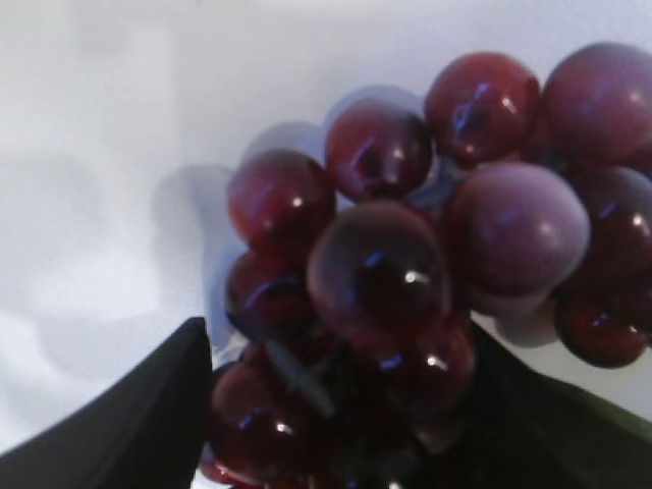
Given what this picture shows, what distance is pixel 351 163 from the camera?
0.305ft

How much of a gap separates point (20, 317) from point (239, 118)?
7.4cm

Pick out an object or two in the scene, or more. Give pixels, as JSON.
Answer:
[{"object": "grape", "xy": [377, 276]}]

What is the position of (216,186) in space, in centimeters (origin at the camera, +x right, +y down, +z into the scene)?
(-2.5, -0.9, 11.0)

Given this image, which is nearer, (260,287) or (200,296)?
(260,287)

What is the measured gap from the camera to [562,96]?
91 mm

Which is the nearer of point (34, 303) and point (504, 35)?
point (504, 35)

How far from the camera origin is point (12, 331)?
0.125 metres

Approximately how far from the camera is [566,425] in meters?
0.074

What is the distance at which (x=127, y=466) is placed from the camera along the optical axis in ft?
0.234

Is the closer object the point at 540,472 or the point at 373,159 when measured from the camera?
the point at 540,472

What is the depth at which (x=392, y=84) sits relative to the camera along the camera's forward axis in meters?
0.102

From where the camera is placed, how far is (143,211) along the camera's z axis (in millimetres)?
113

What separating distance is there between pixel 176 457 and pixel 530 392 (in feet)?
0.212

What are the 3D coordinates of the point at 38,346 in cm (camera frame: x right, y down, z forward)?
(-7.2, 3.0, 12.6)

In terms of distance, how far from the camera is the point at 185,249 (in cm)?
11.6

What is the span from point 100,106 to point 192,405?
0.065 metres
